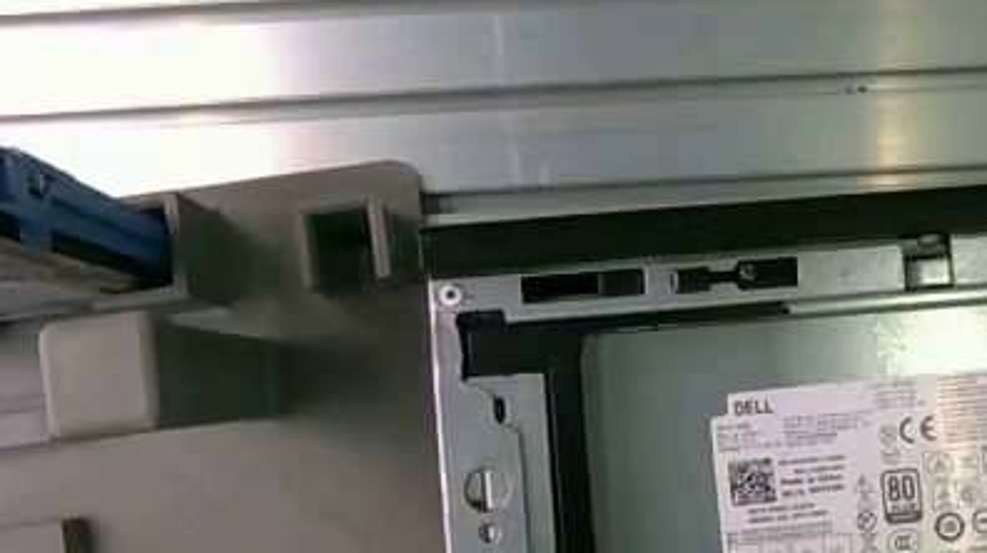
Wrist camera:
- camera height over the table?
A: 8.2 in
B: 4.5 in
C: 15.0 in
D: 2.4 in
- C
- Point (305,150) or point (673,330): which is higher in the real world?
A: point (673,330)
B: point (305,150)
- A
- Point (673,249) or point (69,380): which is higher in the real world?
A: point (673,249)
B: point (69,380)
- A
